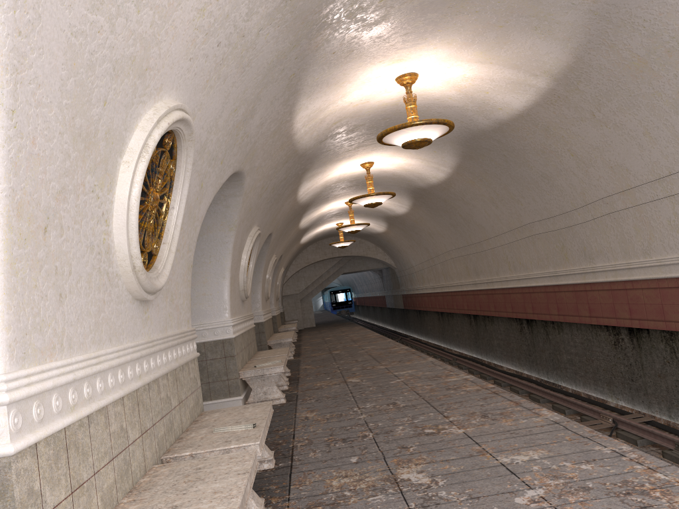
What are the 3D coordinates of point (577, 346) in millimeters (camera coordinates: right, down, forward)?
(4223, 1639, 10417)

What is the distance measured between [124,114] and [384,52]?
4315mm

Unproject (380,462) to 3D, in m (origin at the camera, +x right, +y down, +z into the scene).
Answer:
(0.32, 1.62, 4.59)

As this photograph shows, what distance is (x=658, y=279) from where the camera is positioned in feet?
25.0

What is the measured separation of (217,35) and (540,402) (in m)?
8.74

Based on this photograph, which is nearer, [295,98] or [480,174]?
[295,98]

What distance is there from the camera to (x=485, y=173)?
438 inches

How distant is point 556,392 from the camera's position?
431 inches

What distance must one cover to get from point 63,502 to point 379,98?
699cm

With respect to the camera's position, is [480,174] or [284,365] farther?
[480,174]

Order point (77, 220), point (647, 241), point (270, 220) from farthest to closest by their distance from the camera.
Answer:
point (270, 220)
point (647, 241)
point (77, 220)

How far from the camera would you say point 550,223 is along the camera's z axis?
10.3 metres

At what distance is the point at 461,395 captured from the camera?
672 cm

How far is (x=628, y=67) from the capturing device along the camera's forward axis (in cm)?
614

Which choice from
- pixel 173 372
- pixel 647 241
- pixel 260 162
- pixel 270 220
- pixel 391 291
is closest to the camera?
pixel 173 372

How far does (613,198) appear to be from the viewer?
8.13 m

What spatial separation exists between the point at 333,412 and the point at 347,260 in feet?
70.9

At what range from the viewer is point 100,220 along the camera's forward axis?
9.41 feet

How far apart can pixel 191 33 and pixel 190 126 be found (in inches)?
23.7

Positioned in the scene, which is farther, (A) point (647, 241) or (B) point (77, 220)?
(A) point (647, 241)

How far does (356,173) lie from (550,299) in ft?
16.5

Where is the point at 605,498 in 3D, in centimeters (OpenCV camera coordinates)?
(149, 137, 329)

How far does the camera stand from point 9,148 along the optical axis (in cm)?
195
